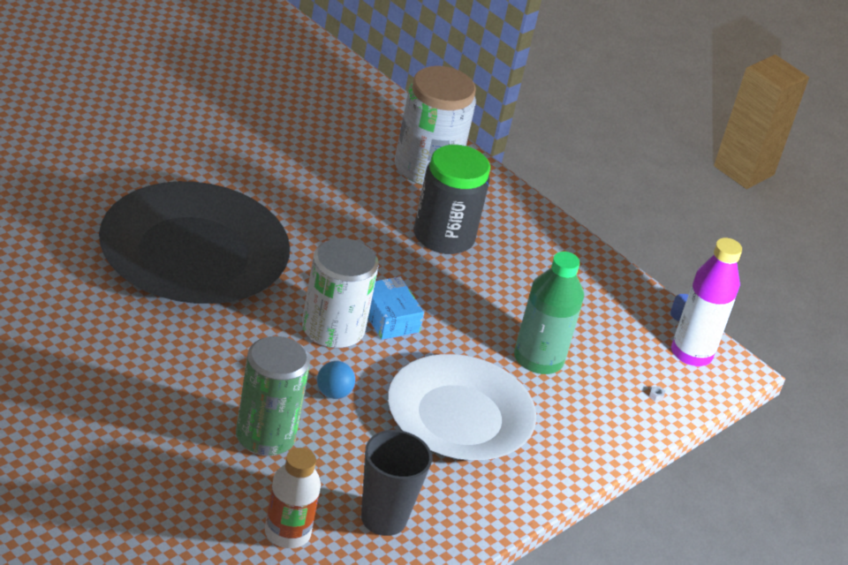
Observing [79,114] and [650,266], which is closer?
[79,114]

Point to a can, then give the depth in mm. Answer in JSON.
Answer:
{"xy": [339, 292], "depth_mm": 2227}

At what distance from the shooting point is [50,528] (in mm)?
2009

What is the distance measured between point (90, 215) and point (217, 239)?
0.156m

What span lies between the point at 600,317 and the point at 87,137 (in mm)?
684

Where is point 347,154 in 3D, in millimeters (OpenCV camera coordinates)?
(-99, -165, 2572)

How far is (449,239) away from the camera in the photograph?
7.968 feet

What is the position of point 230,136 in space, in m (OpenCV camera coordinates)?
(-0.249, -0.188, 2.560)

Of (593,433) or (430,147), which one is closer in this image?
(593,433)

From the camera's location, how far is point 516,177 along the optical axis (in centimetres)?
259.7

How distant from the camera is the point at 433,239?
2.433m

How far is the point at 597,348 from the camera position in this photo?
2365 millimetres

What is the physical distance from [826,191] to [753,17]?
676mm

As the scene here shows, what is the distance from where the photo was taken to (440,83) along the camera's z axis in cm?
249.1

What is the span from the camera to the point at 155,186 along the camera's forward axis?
2421 mm

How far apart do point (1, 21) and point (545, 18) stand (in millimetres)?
2156

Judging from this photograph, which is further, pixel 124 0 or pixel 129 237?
pixel 124 0

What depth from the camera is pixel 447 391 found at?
225.7 centimetres

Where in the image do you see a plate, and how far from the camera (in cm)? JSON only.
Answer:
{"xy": [462, 406], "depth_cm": 224.3}
